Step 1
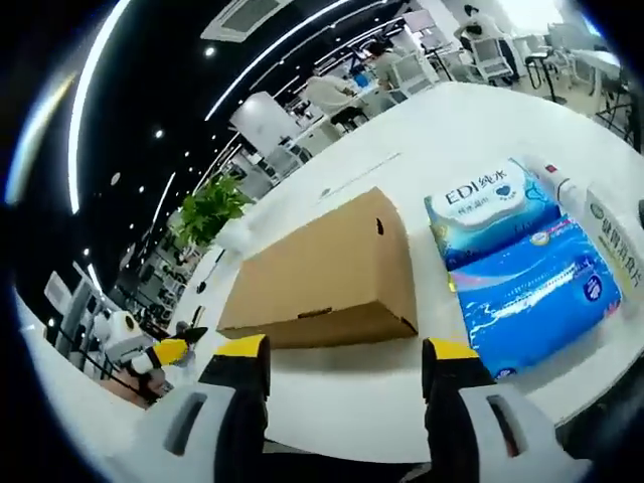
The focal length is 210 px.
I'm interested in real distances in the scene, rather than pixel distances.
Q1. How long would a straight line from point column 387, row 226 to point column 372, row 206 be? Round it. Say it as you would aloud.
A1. three centimetres

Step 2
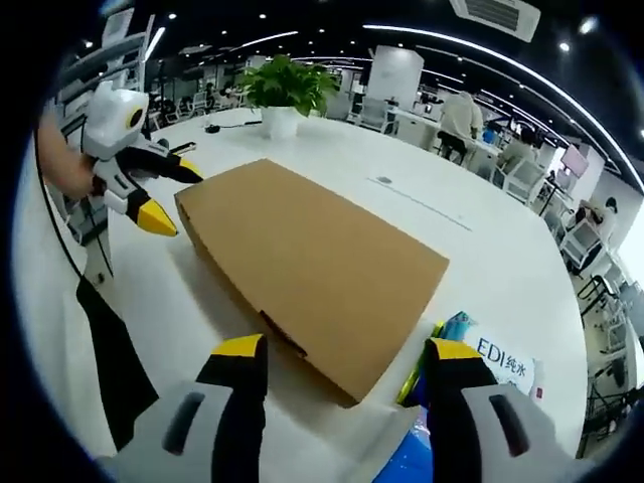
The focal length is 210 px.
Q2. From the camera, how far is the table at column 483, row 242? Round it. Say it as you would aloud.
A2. forty centimetres

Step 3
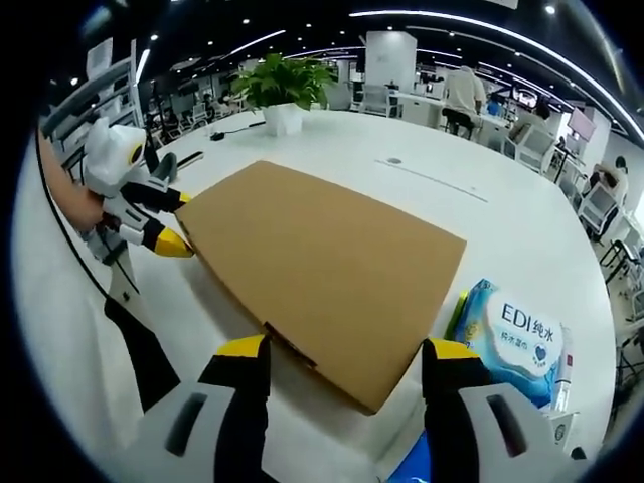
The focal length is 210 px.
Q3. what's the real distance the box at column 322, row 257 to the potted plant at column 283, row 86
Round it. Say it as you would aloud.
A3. sixty-seven centimetres

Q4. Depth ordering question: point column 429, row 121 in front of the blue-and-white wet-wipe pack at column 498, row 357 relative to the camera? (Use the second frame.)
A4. no

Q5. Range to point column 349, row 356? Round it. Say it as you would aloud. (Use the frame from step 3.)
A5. ten centimetres

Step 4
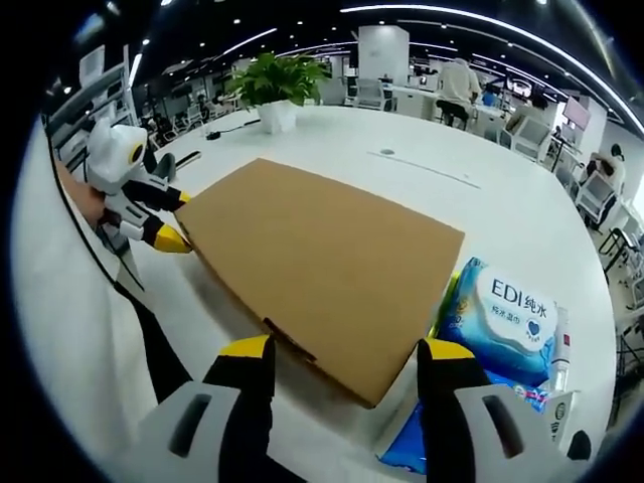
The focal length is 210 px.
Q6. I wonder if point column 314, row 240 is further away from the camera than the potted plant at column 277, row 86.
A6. no

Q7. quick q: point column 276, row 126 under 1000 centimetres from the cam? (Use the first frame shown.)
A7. yes

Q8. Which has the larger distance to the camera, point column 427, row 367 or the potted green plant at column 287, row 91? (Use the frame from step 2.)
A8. the potted green plant at column 287, row 91

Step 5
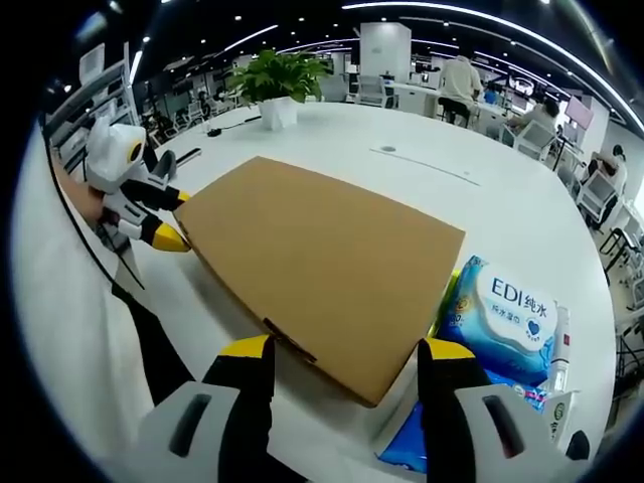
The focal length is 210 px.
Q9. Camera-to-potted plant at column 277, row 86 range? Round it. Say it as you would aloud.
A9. fifty-four centimetres

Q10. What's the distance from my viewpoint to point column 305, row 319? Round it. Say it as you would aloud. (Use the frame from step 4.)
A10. eleven centimetres

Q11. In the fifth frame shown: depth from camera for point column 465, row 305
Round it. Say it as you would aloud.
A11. sixteen centimetres

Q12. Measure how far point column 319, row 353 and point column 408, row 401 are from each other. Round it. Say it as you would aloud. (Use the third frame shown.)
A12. thirteen centimetres

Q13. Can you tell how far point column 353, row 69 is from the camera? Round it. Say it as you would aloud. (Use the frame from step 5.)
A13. three hundred eighty-two centimetres

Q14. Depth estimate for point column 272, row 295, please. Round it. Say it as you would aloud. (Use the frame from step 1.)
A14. twenty-four centimetres

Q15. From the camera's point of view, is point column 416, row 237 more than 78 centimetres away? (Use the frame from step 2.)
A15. no

